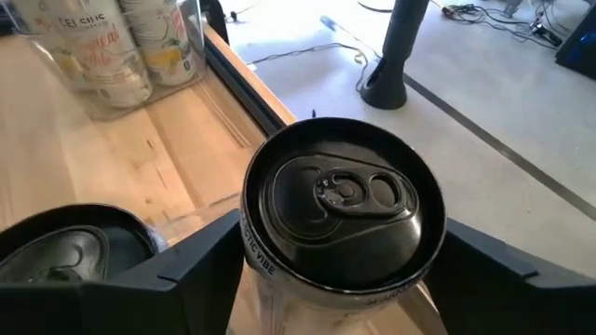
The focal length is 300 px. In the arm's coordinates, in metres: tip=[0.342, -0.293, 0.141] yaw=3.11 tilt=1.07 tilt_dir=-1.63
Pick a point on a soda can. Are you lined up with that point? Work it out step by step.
Soda can: pixel (35, 15)
Spot straight below the gripper: (332, 218)
Offset right in the picture ≈ -0.263 m
Offset up in the picture ≈ 0.237 m
Picture right, in the arm's axes = (cos(yaw), sin(yaw)) = (cos(3.11), sin(3.11)) = (-1.000, 0.032)
Picture up, in the arm's axes = (-sin(yaw), cos(yaw)) = (-0.032, -1.000)
Move = offset right * picture right + offset up * picture up = -0.263 * (-1.000, 0.032) + 0.237 * (-0.032, -1.000) = (0.255, -0.245) m
New position = tip + move = (0.342, -0.293) + (0.255, -0.245) = (0.597, -0.538) m
Distance to move = sqrt(0.255^2 + (-0.245)^2) = 0.354 m
Lined up (within 0.02 m)? 0.354 >= 0.02, so no
